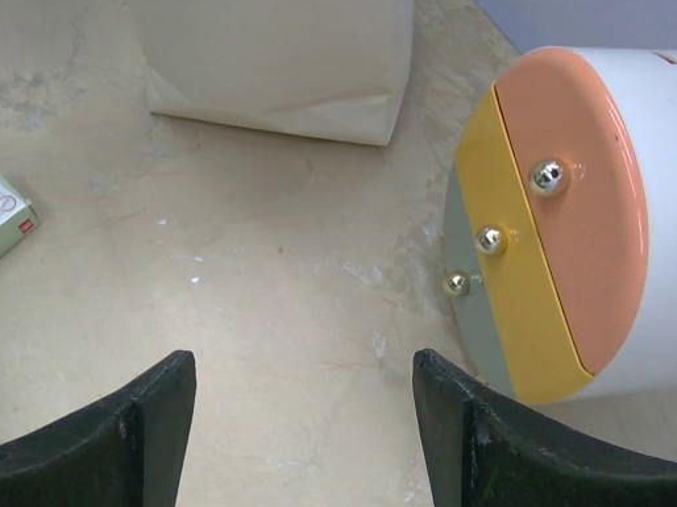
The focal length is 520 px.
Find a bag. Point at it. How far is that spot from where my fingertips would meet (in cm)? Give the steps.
Where the fingertips would meet: at (303, 359), depth ~ 15.0 cm
Bag: at (286, 57), depth ~ 45.0 cm
Ahead = object depth - fingertip depth = 45.0 - 15.0 = 30.0 cm
Right of the fingertips ~ -1.8 cm
Down from the fingertips ~ -23.2 cm
Straight-line distance = sqrt(ahead**2 + right**2 + down**2) = sqrt(30.0**2 + (-1.8)**2 + (-23.2)**2) = 38.0 cm
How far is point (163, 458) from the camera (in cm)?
11.7
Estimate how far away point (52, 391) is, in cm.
44.0
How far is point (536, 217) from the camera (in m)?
0.33
